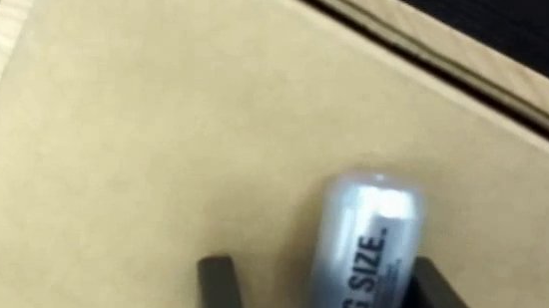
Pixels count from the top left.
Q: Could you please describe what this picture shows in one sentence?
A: A blurry close-up shows a shiny silvery-grey cylinder with dark lettering over a plain tan surface, with dark gripper fingers at the bottom edge.
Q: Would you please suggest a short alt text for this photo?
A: Blurry close-up of silvery cylinder on tan surface
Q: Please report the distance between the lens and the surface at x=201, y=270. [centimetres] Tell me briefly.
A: It's roughly 15.6 centimetres from the lens.
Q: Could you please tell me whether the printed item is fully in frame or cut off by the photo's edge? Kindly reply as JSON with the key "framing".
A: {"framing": "cut off"}
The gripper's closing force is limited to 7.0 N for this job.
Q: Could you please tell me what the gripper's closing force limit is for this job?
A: The closing force limit is 7.0 N.
